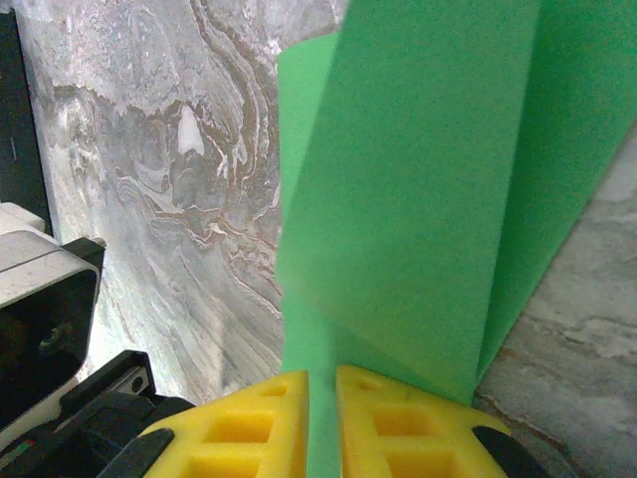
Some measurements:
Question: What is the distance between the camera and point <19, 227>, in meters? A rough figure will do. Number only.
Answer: 0.11

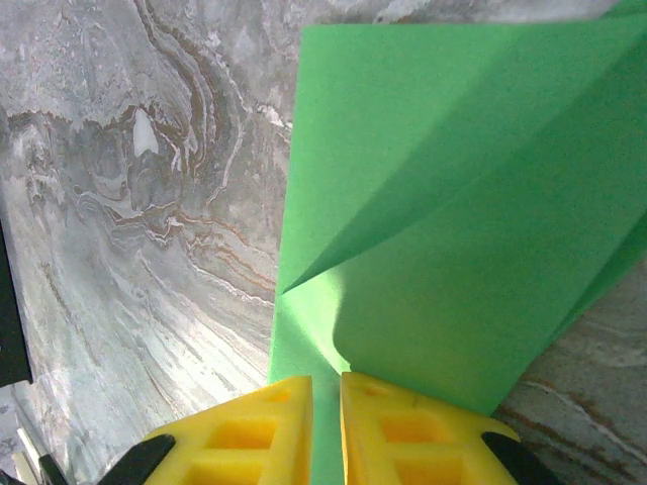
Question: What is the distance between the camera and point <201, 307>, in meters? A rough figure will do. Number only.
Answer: 0.14

